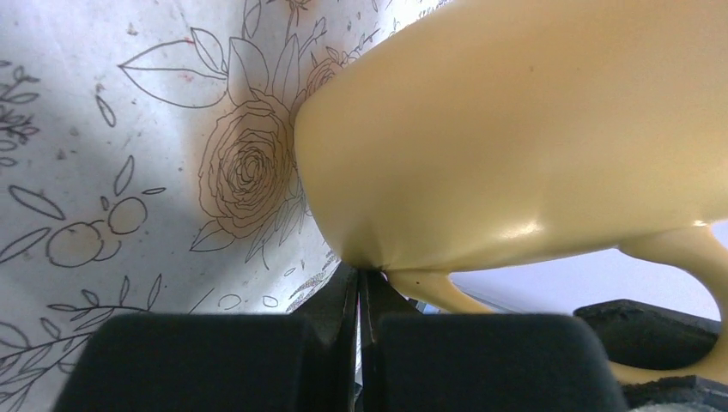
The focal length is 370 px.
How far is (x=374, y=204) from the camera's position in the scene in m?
0.097

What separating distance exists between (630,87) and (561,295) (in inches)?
26.27

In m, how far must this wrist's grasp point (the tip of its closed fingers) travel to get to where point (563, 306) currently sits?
0.628

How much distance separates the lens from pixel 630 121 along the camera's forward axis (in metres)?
0.073

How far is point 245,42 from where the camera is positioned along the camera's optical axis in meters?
0.091

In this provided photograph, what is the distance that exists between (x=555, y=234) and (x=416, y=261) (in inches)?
1.43

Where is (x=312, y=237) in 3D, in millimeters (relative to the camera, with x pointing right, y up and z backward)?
(-22, -11, -155)

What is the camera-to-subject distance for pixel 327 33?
0.394 ft

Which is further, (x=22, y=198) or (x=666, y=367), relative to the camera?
(x=666, y=367)

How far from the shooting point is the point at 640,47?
0.224 feet

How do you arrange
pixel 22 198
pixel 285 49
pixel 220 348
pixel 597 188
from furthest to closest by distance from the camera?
pixel 285 49, pixel 597 188, pixel 22 198, pixel 220 348

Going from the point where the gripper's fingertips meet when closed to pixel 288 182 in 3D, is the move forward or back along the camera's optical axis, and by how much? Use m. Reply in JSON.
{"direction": "back", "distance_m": 0.023}

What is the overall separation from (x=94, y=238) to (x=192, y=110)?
0.109 ft

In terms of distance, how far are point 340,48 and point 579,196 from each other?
92 millimetres

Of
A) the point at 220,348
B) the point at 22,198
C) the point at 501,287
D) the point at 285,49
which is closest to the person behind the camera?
the point at 220,348

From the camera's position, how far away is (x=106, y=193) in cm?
7.1

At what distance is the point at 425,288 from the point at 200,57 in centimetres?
8.4

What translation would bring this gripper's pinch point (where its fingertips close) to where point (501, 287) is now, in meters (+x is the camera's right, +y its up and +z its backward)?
(0.257, -0.128, -0.541)

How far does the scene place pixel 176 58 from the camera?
0.075 m

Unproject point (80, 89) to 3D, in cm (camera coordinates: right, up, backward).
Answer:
(-4.8, 2.0, -6.1)

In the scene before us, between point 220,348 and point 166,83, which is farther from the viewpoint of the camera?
point 166,83

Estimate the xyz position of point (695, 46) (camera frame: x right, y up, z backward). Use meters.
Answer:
(0.060, 0.030, -0.066)

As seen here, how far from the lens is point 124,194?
7.4cm

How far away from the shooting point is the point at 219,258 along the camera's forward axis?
10.6cm

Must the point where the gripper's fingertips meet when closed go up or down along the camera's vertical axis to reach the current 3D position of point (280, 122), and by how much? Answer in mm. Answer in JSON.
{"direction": "up", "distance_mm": 45}

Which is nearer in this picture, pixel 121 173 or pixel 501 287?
pixel 121 173

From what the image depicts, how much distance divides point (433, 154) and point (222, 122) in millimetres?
53
